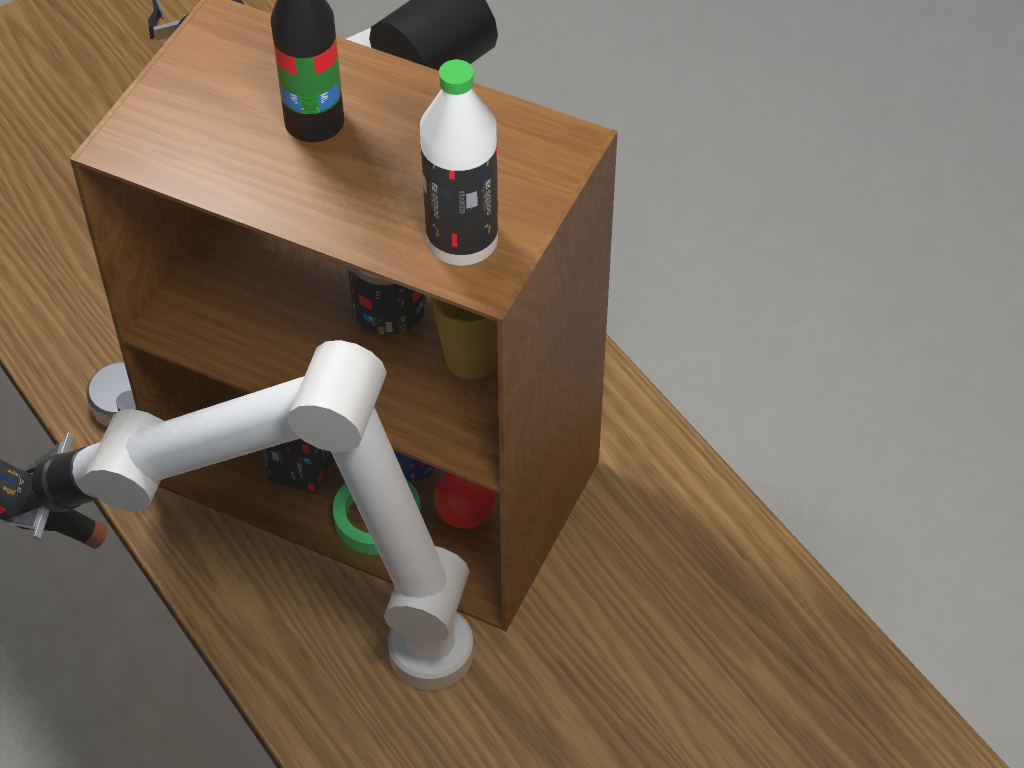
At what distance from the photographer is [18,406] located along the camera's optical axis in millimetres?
3530

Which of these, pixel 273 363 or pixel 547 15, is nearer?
pixel 273 363

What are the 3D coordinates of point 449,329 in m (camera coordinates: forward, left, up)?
(2.080, 0.065, 0.057)

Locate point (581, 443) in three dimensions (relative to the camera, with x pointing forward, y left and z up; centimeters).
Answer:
(232.4, -8.1, -7.0)

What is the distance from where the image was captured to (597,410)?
7.679 feet

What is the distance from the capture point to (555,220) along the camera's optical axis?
1909 millimetres

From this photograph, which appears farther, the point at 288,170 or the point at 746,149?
the point at 746,149

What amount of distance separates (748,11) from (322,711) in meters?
2.308

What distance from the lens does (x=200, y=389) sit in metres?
2.433

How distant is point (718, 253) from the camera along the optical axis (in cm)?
373.5

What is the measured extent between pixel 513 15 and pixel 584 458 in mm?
1950

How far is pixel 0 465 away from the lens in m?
2.225

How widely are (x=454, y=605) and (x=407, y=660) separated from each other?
0.124 m

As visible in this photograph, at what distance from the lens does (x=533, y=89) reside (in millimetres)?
3992

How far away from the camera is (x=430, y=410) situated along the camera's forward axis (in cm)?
213.2

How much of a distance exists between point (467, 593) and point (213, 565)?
305 millimetres

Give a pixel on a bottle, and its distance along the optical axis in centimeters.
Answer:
(26, 501), 223.6 centimeters

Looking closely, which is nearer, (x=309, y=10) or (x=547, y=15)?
(x=309, y=10)
